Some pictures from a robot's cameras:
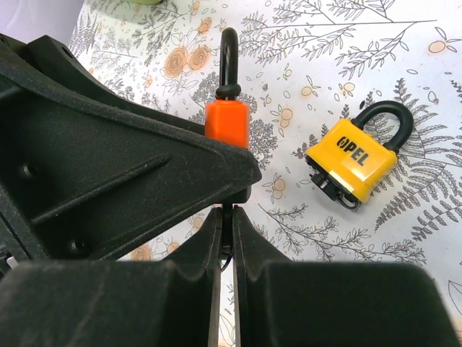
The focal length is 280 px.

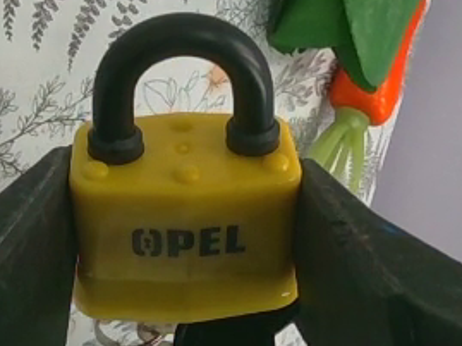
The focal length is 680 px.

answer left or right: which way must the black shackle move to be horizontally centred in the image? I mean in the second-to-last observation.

left

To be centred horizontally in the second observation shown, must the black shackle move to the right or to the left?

right

